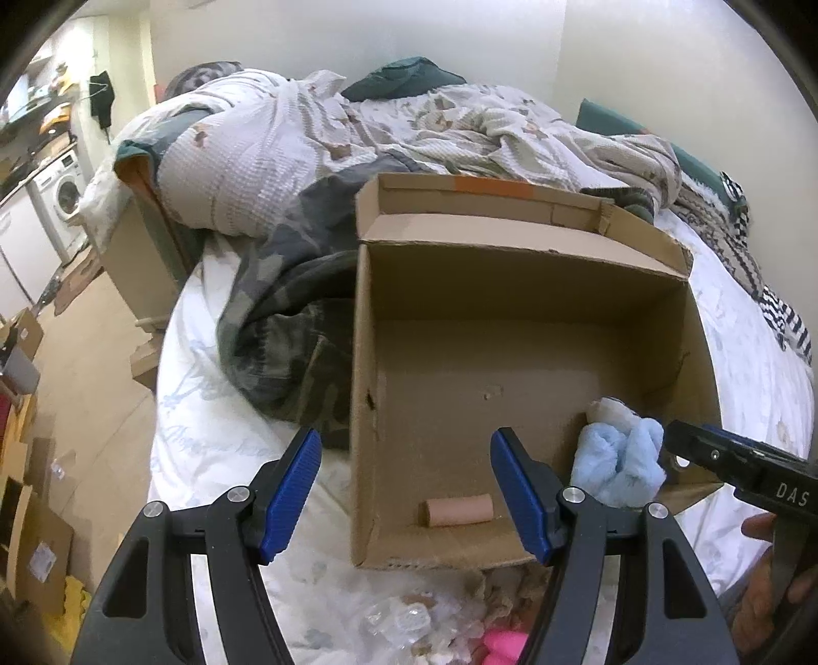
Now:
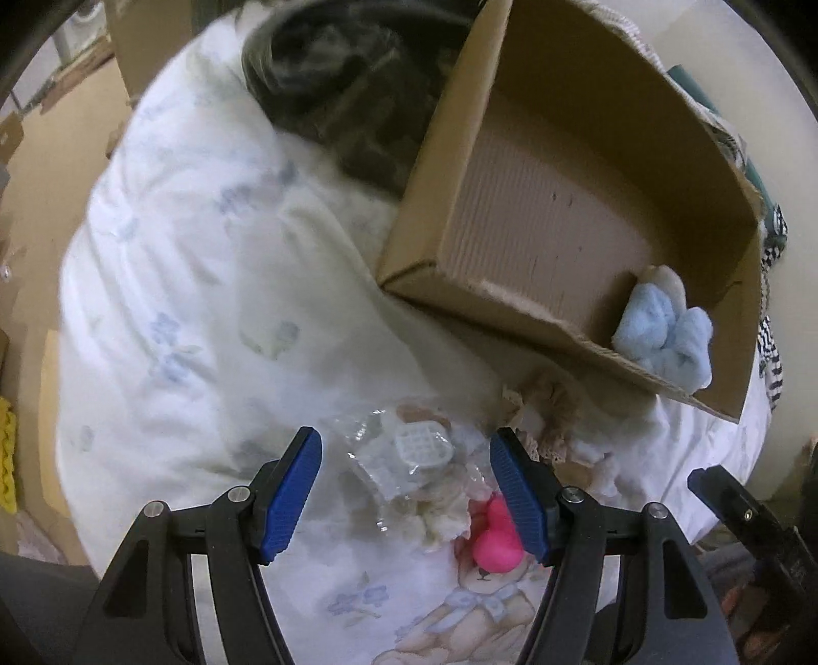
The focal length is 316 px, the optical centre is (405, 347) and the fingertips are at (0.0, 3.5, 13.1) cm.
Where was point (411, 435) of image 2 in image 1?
[404, 614]
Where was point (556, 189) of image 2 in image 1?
[485, 389]
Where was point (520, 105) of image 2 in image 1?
[431, 324]
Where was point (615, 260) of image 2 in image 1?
[561, 411]
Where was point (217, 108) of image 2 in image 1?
[220, 402]
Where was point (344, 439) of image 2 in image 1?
[370, 621]
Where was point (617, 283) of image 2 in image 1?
[568, 430]
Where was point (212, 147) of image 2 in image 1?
[228, 441]
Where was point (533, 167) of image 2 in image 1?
[459, 381]
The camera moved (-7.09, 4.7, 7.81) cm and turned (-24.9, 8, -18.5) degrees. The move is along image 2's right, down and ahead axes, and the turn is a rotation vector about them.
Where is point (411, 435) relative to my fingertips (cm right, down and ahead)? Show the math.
Same point in image 1: (404, 614)
Lens distortion: too large to triangulate
Depth by eye ≈ 12.6 cm
Right of the camera = (x − centre x) × depth ÷ focal length = (411 − 405) × 12.6 ÷ 316 = 0.2 cm
Down from the camera = (y − centre y) × depth ÷ focal length = (435 − 347) × 12.6 ÷ 316 = 3.5 cm
From the fingertips = (right, down, depth) − fingertips = (0.2, 3.5, 12.6) − (0.0, 3.5, 13.1) = (0.2, 0.0, -0.5) cm
Between the fingers? yes
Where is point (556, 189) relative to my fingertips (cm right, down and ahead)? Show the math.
Same point in image 1: (485, 389)
Lens distortion: too large to triangulate
Depth by eye ≈ 18.3 cm
Right of the camera ≈ 10.6 cm
Down from the camera ≈ -11.1 cm
From the fingertips = (right, down, depth) − fingertips = (10.6, -11.1, 18.3) − (0.0, 3.5, 13.1) = (10.6, -14.6, 5.2) cm
Between the fingers? no
